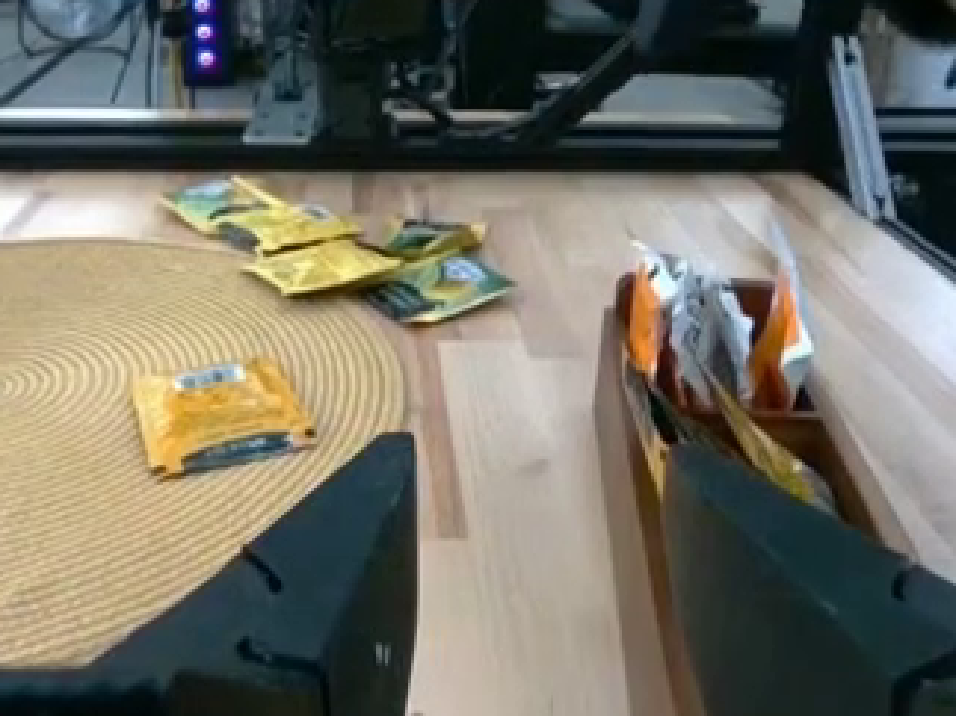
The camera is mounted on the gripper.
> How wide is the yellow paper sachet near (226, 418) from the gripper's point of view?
5.2 centimeters
